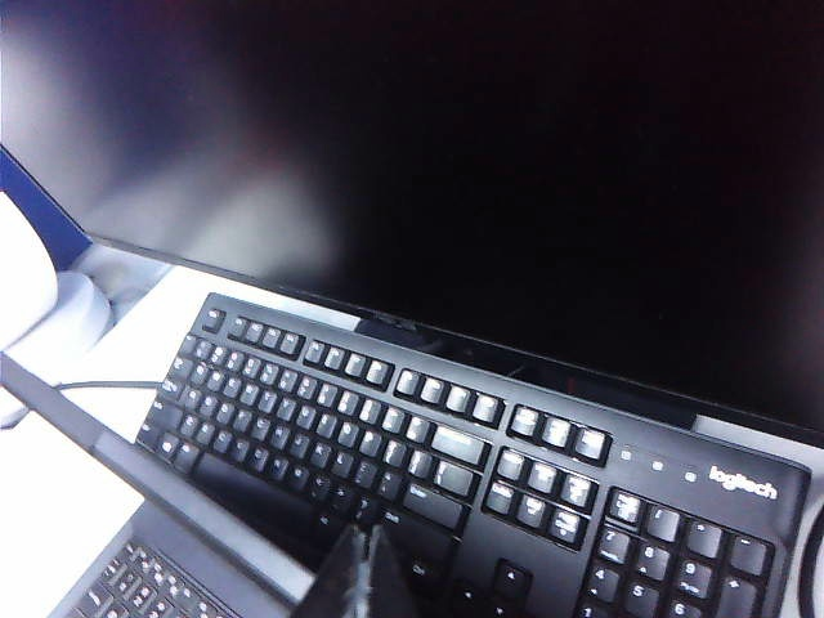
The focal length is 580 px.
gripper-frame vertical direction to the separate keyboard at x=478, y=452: down
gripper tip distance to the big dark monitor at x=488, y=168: 13 cm
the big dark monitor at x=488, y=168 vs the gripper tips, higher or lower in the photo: higher
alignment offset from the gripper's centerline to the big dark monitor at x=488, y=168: right by 3 cm / up by 2 cm
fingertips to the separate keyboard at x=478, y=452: 26 cm
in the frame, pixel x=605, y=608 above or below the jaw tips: below
